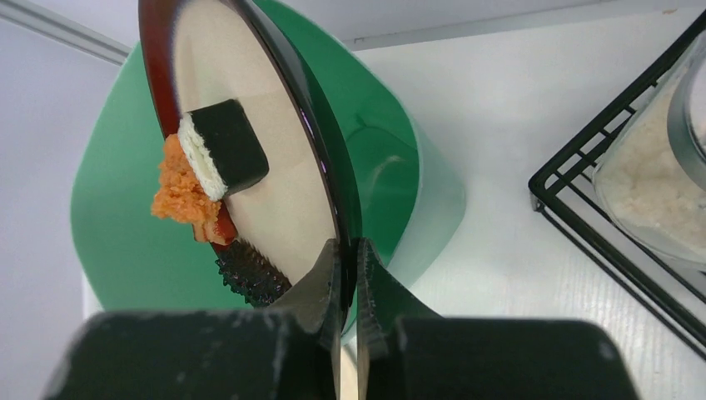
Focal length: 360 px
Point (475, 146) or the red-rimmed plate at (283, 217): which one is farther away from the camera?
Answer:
point (475, 146)
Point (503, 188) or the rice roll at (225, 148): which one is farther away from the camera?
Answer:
point (503, 188)
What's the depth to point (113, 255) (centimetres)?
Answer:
25.1 cm
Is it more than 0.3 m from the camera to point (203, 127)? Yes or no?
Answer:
no
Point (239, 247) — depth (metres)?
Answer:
0.248 m
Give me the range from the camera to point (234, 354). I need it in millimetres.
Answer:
31 mm
